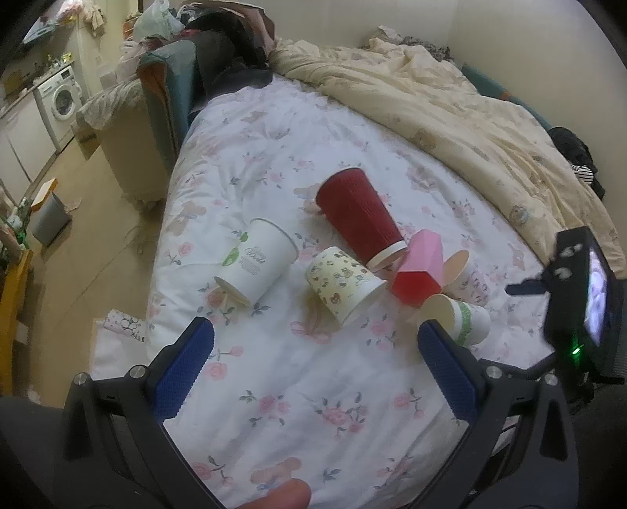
What does the red ribbed cup near (347, 197) measure across?
A. 13.0 centimetres
B. 6.8 centimetres
Answer: B
Please tell me the depth of the red ribbed cup near (347, 197) as seen from the camera.
A. 218.4 centimetres
B. 57.9 centimetres
C. 112.5 centimetres
D. 29.8 centimetres
Answer: D
What's the spatial distance between the cartoon-print cup near (345, 285) and the red ribbed cup near (347, 197)?
A. 12.1 centimetres
B. 19.3 centimetres
C. 7.5 centimetres
D. 4.7 centimetres
Answer: A
How long is the red ribbed cup near (347, 197) in actual size?
A. 6.9 centimetres
B. 13.4 centimetres
Answer: B
